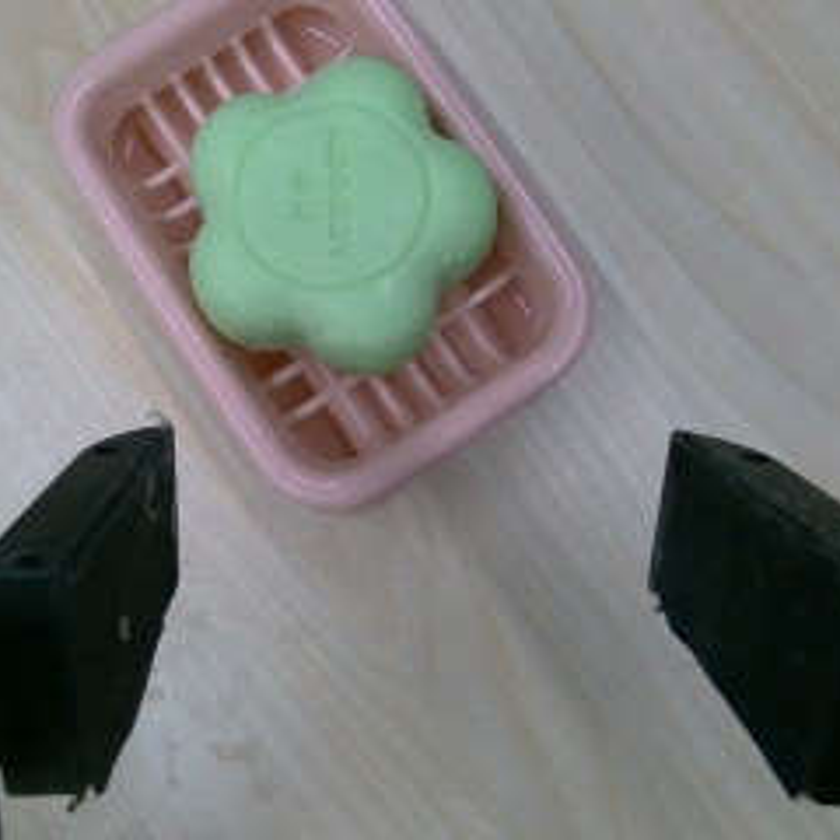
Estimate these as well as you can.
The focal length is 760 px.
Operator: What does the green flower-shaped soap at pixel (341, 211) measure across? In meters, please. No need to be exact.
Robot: About 0.06 meters across.
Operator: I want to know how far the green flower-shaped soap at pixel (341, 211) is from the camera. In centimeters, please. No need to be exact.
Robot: Close to 15 centimeters.
